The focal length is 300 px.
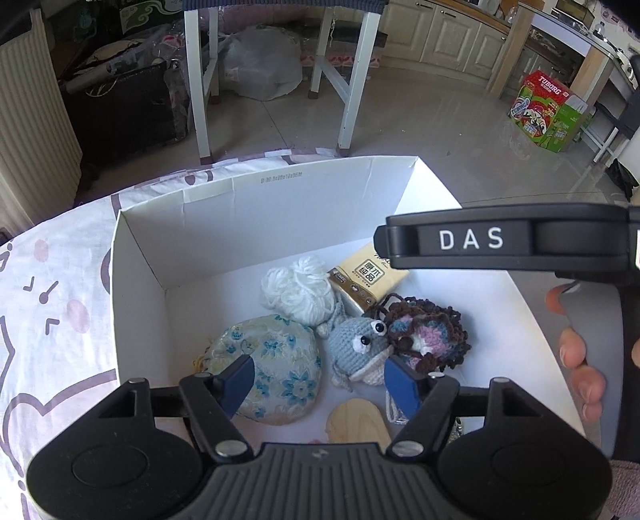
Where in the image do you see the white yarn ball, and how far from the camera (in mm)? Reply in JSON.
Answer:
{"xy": [298, 292], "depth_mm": 244}

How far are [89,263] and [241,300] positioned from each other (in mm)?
199

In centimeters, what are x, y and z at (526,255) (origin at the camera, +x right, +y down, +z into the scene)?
(6.0, -1.1, 7.1)

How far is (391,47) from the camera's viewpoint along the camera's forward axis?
103.4 cm

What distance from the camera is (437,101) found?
98.5 centimetres

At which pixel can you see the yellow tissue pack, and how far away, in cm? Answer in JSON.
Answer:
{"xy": [368, 280], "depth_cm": 27.2}

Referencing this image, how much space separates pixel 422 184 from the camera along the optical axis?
0.822 ft

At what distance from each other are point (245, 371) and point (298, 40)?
1.06 meters

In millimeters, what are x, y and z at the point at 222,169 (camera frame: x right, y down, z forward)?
(-127, -163, 357)

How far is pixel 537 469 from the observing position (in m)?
0.04

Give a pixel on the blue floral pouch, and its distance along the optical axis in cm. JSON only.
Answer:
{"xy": [272, 360], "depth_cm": 22.3}

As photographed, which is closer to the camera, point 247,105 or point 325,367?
point 325,367

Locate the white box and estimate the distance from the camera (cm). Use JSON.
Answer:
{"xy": [192, 224], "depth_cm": 21.4}

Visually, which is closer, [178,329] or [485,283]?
[485,283]

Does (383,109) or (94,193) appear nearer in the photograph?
(94,193)

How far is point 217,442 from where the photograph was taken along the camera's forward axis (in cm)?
6.1

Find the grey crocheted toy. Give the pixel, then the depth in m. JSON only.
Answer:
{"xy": [360, 344], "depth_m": 0.212}

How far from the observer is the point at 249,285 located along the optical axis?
0.921ft

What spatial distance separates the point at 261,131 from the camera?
0.70 m

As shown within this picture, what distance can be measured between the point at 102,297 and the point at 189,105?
590mm

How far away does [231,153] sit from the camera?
64.3 cm

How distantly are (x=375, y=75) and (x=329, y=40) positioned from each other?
39.3cm

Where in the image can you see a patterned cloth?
(52,304)
